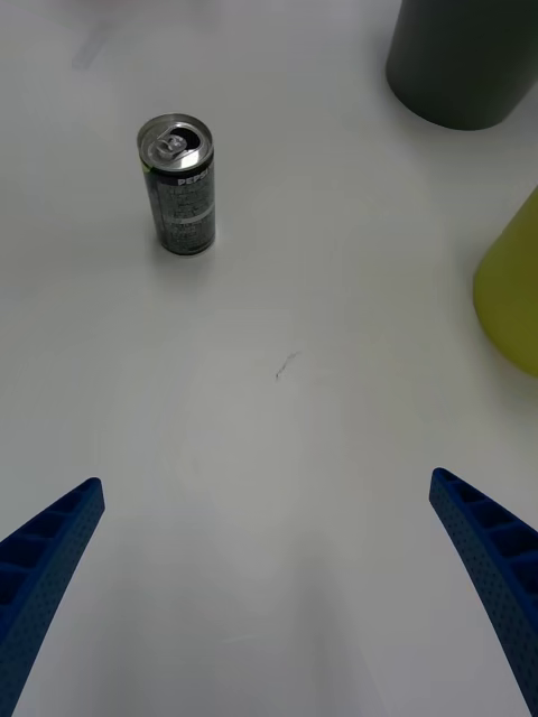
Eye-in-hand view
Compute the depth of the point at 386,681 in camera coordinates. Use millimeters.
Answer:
289 millimeters.
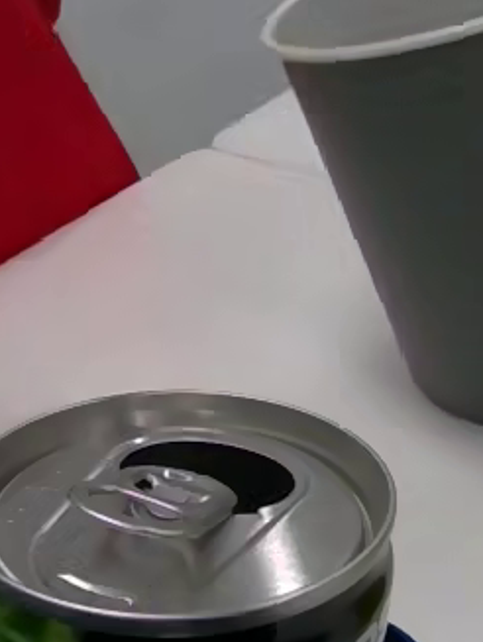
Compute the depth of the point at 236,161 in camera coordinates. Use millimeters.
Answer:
895 millimeters.
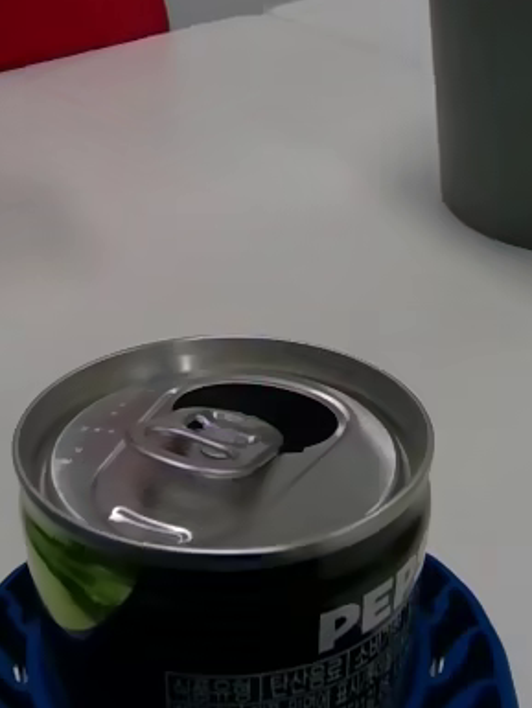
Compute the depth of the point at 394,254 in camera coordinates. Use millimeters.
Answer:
374 millimeters.
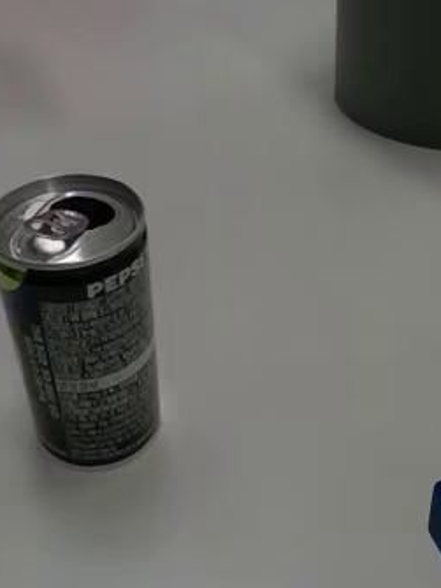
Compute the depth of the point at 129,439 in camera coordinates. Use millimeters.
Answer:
263 millimeters.
